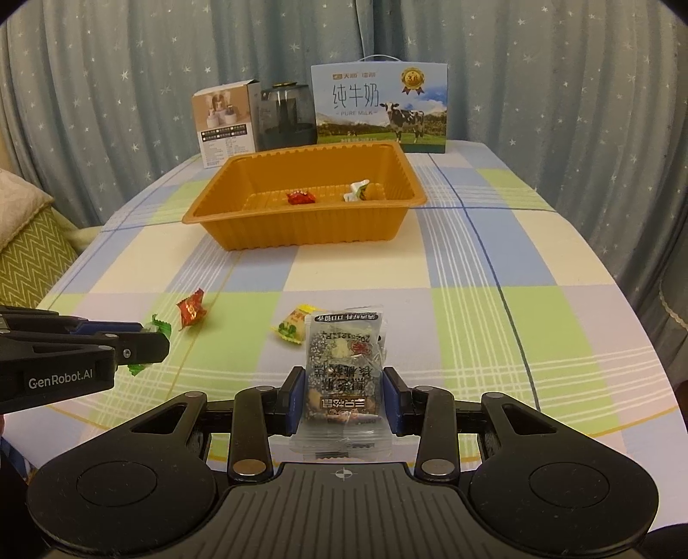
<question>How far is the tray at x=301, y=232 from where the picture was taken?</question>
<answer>14.1 inches</answer>
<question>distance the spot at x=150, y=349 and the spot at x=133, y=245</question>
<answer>14.2 inches</answer>
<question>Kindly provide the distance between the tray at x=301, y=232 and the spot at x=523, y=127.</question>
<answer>30.3 inches</answer>
